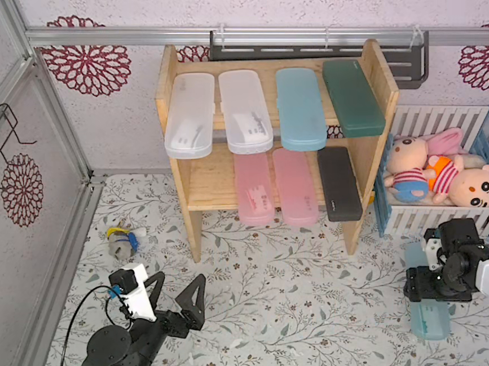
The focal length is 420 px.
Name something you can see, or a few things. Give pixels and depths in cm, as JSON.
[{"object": "black pencil case", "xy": [341, 190], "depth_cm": 89.6}, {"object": "small toy figure", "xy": [122, 244], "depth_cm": 101.6}]
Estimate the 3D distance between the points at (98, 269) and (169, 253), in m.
0.173
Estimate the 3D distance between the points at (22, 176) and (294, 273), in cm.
67.8
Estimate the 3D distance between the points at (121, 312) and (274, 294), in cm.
43.6
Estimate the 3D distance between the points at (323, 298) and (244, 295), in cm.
18.5
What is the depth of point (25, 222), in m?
0.990
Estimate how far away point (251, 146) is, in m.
0.667
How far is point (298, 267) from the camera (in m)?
1.035
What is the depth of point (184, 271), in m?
1.030
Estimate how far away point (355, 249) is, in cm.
105.1
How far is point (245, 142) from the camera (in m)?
0.668
